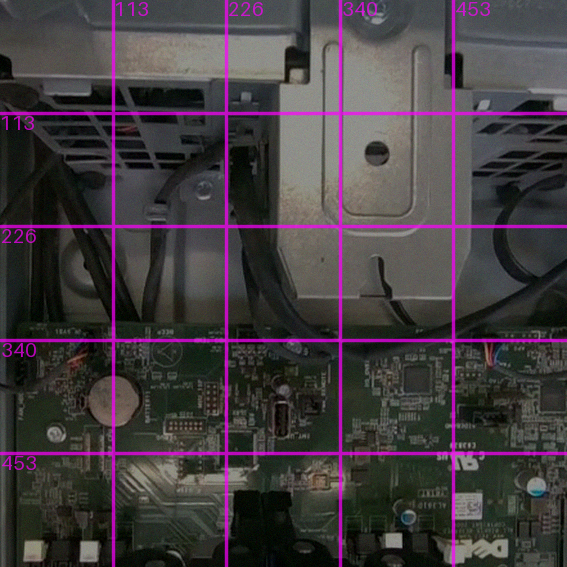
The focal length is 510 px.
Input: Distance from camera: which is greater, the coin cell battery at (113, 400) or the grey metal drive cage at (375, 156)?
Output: The coin cell battery is further.
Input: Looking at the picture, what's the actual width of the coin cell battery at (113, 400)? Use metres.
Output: 0.022 m wide.
